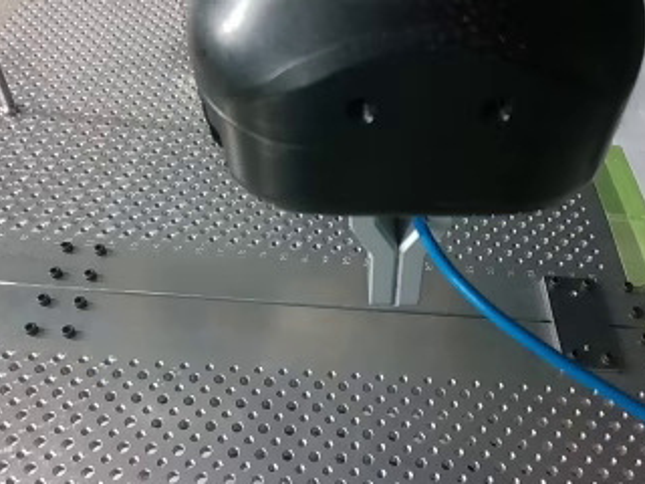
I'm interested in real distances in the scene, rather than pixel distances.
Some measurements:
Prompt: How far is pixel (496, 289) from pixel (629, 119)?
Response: Approx. 0.36 m.

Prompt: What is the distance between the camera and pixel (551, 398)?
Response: Approx. 0.50 m.

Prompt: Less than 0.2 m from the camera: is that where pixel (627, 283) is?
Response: No.

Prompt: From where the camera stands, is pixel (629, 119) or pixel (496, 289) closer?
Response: Pixel (496, 289).

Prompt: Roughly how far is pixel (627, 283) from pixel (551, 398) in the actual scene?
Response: Approx. 0.16 m.

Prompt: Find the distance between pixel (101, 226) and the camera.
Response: Approx. 0.60 m.

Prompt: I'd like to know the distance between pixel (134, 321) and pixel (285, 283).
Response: Approx. 0.13 m.

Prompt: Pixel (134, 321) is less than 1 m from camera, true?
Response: Yes.

